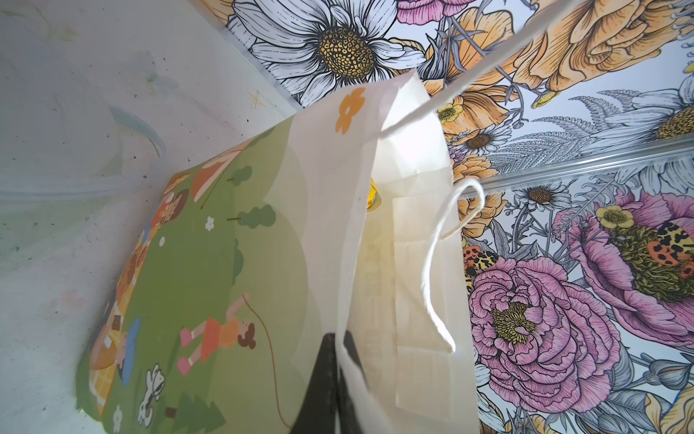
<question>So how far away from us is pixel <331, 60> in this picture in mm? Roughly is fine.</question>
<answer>around 432 mm</answer>
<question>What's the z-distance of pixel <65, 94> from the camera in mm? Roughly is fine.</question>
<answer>around 208 mm</answer>
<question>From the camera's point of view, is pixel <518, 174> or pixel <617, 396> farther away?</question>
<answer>pixel <518, 174></answer>
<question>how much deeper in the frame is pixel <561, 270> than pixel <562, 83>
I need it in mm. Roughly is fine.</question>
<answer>around 169 mm</answer>
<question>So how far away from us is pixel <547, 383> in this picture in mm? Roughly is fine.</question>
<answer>around 581 mm</answer>
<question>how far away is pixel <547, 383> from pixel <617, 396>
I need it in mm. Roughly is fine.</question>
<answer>around 115 mm</answer>
